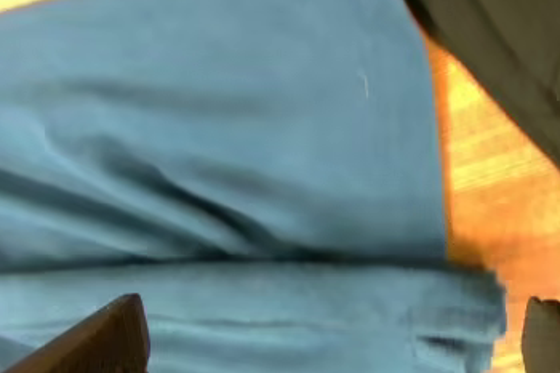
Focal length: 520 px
Measure the sideways offset of the pale blue cloth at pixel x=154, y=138 from the jaws. Roughly is fine.
Answer: left 0.11 m
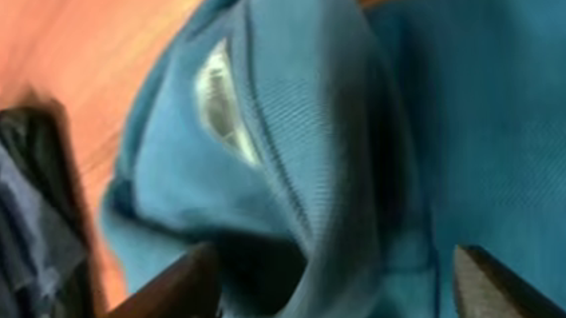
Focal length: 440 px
Measure the sideways offset of the pale blue cloth at pixel x=530, y=116 from the jaws. Roughly is fine.
Answer: right 0.06 m
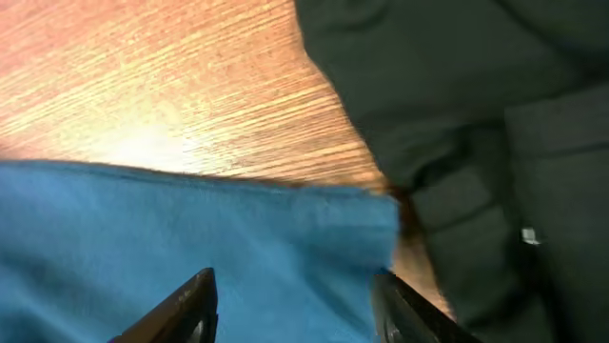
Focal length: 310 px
Measure the sideways offset of the pale blue cloth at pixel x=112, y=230 from the jaws. Roughly is fine.
Answer: left 0.10 m
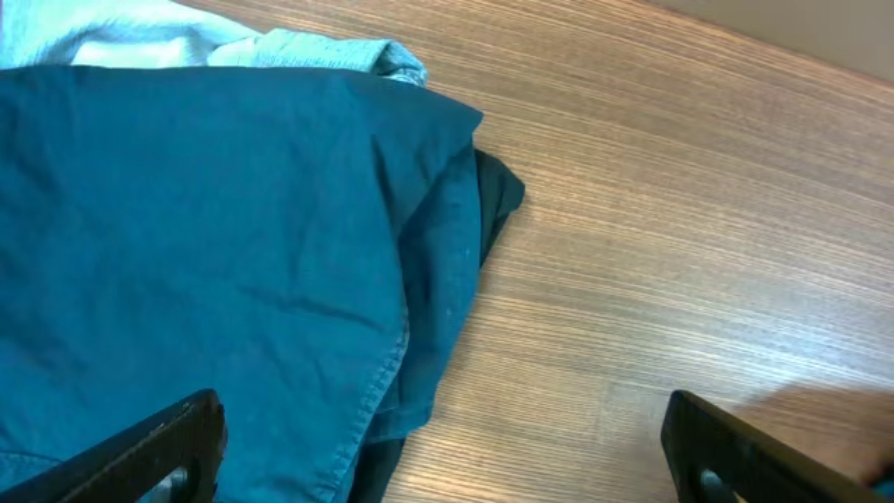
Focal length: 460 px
Measure the sideways offset of the pale blue cloth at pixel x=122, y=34 from the jaws. Roughly is fine.
Answer: left 0.18 m
